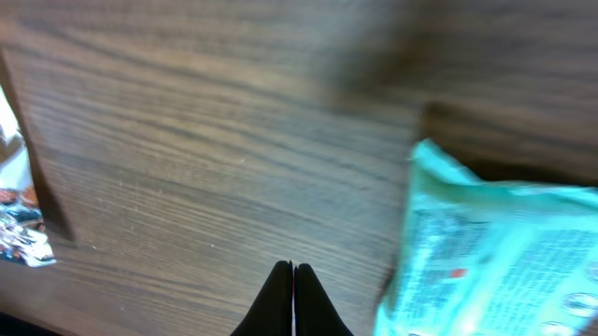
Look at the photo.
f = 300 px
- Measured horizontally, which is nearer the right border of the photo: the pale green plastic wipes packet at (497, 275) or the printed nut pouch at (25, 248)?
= the pale green plastic wipes packet
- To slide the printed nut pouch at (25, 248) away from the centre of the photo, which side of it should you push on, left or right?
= right
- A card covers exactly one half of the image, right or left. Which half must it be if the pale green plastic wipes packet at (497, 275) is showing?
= left
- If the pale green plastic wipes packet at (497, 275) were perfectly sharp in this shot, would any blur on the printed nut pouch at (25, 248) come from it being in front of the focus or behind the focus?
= behind the focus
